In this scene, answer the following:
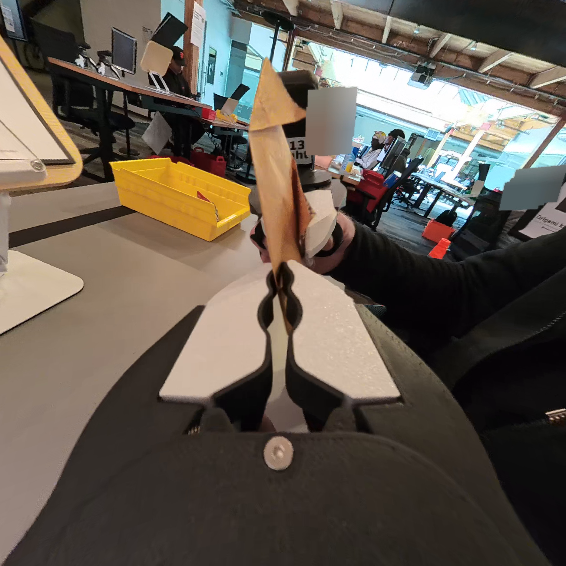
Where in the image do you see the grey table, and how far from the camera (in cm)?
[121, 292], 39.6 cm

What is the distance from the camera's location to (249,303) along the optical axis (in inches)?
3.71

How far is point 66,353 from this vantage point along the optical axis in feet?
0.960

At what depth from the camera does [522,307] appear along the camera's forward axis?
0.954 feet

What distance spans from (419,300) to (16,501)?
488 millimetres

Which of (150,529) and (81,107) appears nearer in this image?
(150,529)

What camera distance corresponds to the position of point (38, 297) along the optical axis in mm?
339

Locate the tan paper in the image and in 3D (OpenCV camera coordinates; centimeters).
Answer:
(274,181), at (-0.4, -5.0, 12.1)

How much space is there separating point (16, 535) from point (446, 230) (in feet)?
16.583

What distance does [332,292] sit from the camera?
101mm

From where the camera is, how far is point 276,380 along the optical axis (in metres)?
0.346

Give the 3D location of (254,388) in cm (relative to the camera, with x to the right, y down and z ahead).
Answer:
(-0.8, 3.0, 6.9)

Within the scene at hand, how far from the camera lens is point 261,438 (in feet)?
0.168

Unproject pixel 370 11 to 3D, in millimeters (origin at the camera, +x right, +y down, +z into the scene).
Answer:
(1733, -5389, 4908)

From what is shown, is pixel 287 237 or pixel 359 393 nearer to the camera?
pixel 359 393

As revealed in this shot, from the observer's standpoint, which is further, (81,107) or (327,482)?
(81,107)

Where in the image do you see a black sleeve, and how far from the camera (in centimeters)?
(430, 276), 37.7 centimeters

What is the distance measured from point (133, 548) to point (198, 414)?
2.4cm

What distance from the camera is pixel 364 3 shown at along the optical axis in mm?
3140

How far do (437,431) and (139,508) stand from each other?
0.062 metres
